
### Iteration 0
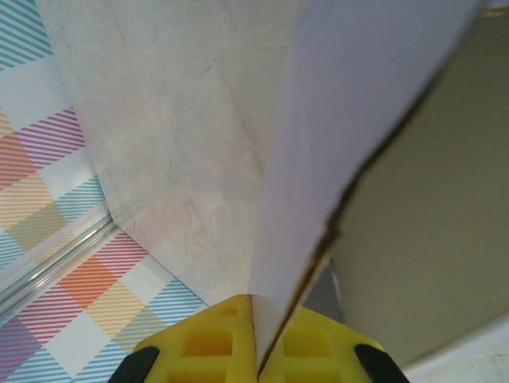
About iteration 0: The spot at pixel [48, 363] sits 57.6 cm from the camera.

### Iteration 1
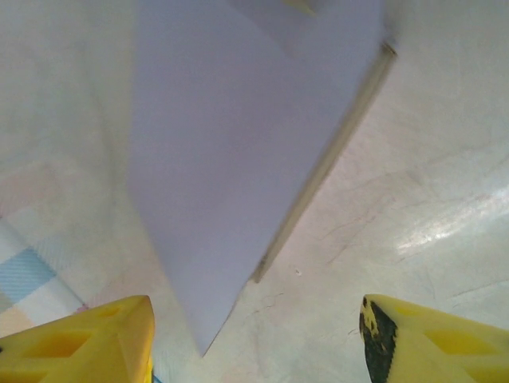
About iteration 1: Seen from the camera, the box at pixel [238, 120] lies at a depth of 22.4 cm.
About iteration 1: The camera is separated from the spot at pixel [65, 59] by 28.8 cm.
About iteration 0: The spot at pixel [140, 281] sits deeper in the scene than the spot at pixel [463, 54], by 55.2 cm.
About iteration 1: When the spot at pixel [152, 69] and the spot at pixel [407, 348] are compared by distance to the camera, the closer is the spot at pixel [407, 348].
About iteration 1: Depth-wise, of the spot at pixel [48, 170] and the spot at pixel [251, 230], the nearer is the spot at pixel [251, 230].
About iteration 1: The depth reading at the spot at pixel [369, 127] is 18.0 cm.
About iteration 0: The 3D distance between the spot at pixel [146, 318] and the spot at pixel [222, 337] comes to 66.6 cm.
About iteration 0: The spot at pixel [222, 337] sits 7.1 cm from the camera.
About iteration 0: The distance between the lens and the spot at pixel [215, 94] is 25.4 cm.
